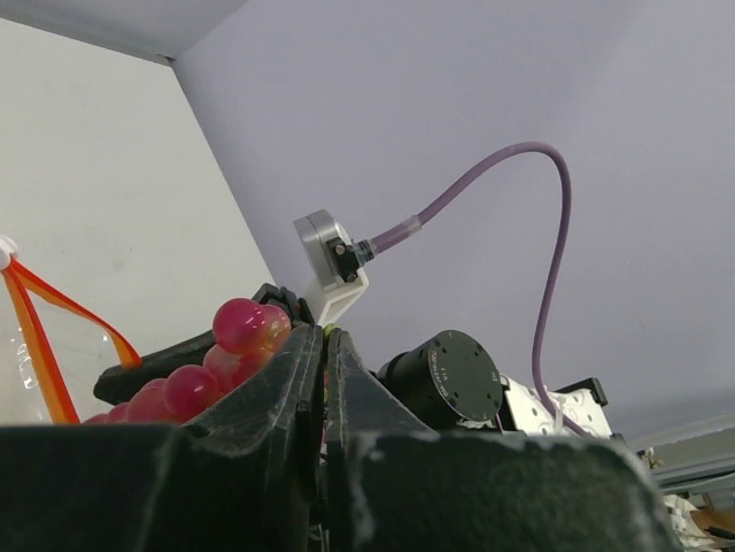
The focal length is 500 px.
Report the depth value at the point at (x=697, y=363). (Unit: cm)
80.1 cm

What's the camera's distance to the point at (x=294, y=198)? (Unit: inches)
36.1 in

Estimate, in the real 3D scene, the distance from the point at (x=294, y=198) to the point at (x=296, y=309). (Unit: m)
0.635 m

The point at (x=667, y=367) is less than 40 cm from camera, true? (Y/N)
N

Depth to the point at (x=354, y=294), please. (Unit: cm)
29.5 cm

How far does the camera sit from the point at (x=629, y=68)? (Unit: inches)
29.4 in

